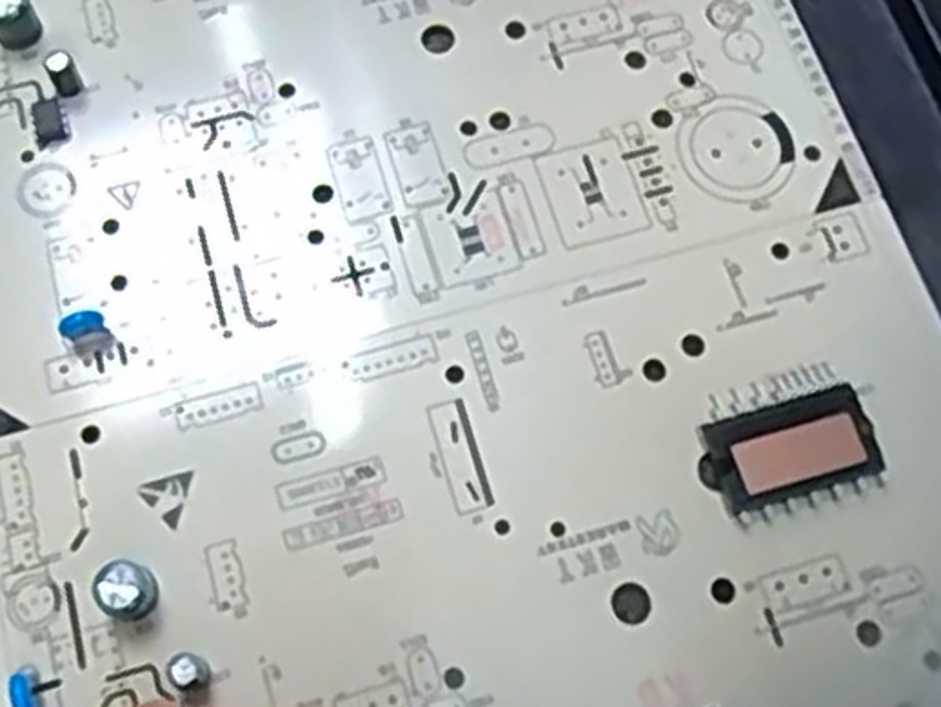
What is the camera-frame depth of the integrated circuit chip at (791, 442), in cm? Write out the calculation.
Edges: (699, 480), (873, 425)
Actual size across the view ≈ 3.7 cm
Size in pixels = √((873 - 699)² + (480 - 425)²) = 182 px
Focal length ≈ 1260 px
Distance = focal length × actual size / size in pixels = 1260 × 3.7 / 182 = 25.6 cm
